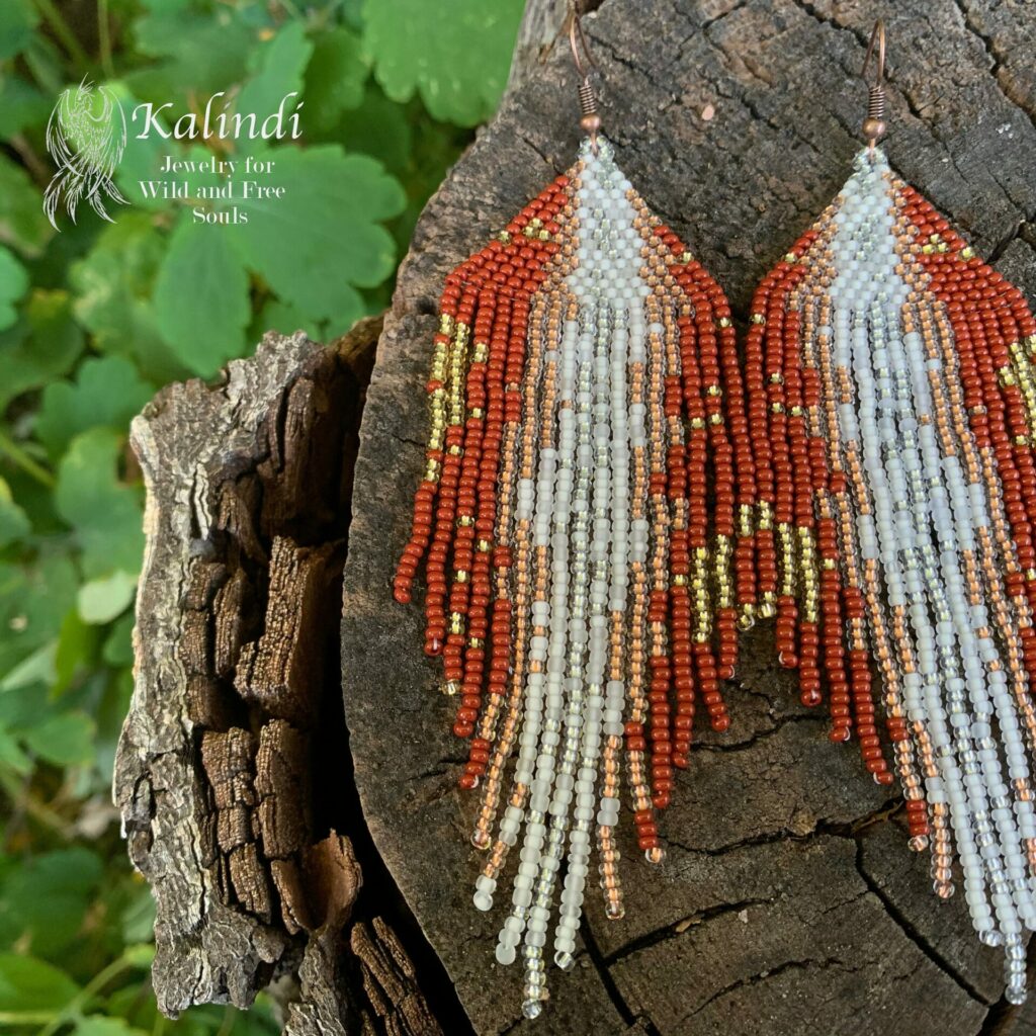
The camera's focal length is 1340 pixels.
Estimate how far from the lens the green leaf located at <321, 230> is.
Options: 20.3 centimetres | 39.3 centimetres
20.3 centimetres
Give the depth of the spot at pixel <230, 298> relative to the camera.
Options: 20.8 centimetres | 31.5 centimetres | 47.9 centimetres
20.8 centimetres
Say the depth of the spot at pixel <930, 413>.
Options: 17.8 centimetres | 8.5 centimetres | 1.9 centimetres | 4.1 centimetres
17.8 centimetres
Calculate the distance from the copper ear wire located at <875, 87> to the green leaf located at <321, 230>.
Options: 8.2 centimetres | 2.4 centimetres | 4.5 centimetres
8.2 centimetres
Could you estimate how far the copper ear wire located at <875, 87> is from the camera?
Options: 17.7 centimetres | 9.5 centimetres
17.7 centimetres
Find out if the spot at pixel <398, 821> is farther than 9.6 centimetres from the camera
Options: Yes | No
Yes
